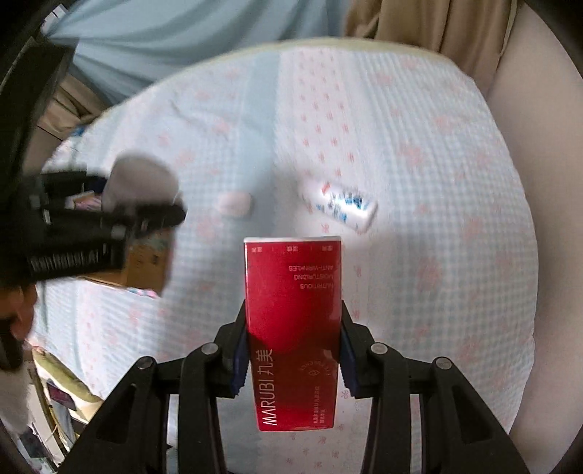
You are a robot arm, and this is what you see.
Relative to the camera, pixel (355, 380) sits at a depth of 6.5 cm.
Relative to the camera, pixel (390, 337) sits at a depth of 27.8 cm.
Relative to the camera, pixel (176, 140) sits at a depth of 42.0 cm.
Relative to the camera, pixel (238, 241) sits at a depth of 34.6 cm.
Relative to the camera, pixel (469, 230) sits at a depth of 28.1 cm.
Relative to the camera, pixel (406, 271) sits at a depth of 29.3 cm.
